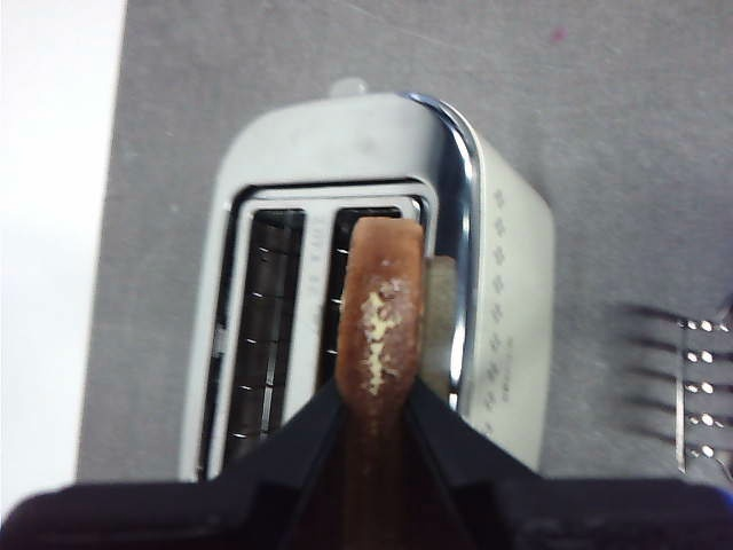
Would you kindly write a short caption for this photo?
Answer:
Gripper holding bread above a two-slot toaster
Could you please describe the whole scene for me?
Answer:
Seen from above, a dark gripper holds a browned piece of bread over a cream and silver toaster with two slots. The toaster stands on a grey surface, with a white area along the left side. Part of a shiny metal rack-like object with a row of prongs is visible at the right edge.
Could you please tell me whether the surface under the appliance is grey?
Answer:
Yes, it is grey.
Please identify which of the surface at (280, 193) and the surface at (410, 336) is nearest the camera.
Answer:
the surface at (410, 336)
distance the crust at (378, 322) and the surface at (707, 48)
Answer:
345 millimeters
What's the camera depth reading for the surface at (707, 48)?
Answer:
331 millimeters
